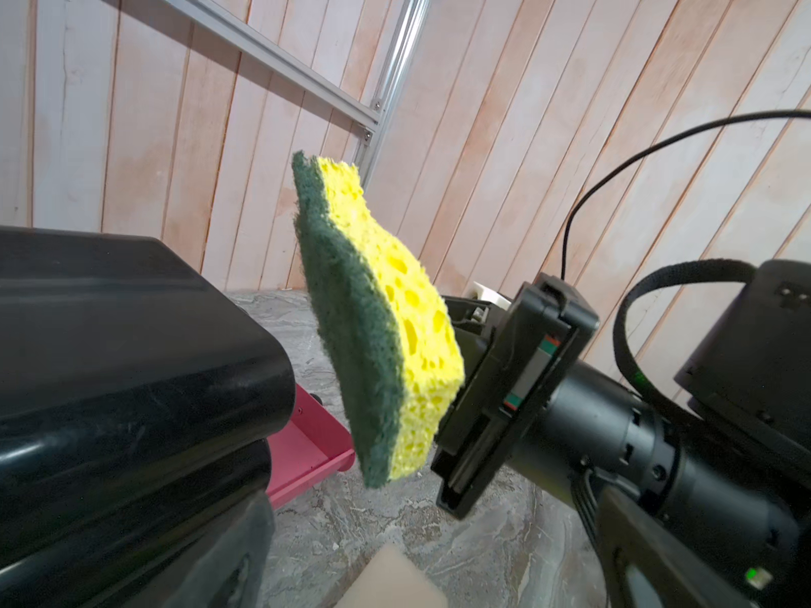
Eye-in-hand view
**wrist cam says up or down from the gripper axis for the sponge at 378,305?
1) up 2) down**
1) up

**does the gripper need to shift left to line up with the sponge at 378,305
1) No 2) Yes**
2) Yes

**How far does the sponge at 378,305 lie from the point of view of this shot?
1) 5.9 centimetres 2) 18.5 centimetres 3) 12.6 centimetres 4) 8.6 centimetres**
4) 8.6 centimetres

